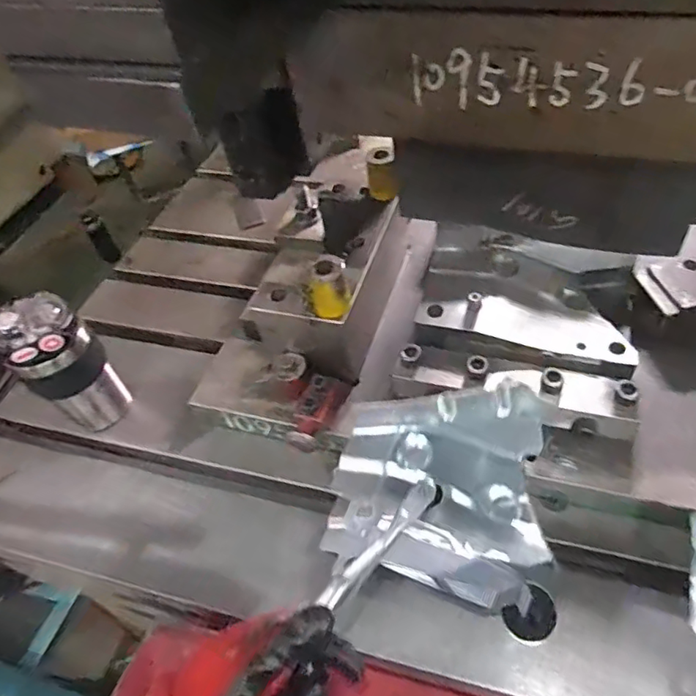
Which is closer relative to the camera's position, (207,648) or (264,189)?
(207,648)

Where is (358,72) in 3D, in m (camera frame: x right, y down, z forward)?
(0.007, -0.177, 0.343)

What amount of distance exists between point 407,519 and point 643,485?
0.253 meters

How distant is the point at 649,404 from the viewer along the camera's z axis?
1.941 feet

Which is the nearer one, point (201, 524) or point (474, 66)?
point (474, 66)

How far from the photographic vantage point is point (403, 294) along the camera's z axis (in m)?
0.767

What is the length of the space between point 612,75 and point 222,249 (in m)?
0.681

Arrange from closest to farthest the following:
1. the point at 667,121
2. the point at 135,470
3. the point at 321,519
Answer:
the point at 667,121, the point at 321,519, the point at 135,470

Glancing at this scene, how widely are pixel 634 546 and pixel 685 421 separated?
0.144m

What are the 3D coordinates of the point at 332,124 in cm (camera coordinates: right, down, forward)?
(-1.0, -15.8, 38.3)

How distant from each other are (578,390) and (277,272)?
17.83 inches

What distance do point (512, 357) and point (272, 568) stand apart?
1.111 feet

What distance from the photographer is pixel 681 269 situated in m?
0.639

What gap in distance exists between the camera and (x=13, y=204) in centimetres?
216.0

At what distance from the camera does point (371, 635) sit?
546 millimetres

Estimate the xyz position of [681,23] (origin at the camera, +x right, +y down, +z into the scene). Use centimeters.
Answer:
(17.5, -17.1, 26.4)

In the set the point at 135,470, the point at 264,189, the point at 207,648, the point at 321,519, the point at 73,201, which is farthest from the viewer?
the point at 73,201

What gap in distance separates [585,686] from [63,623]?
0.806 meters

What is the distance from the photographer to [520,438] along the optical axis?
0.512 metres

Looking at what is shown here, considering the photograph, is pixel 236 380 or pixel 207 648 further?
pixel 236 380

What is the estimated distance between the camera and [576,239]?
0.438 meters

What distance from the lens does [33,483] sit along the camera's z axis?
68.4 cm

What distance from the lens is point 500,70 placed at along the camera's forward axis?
1.016ft
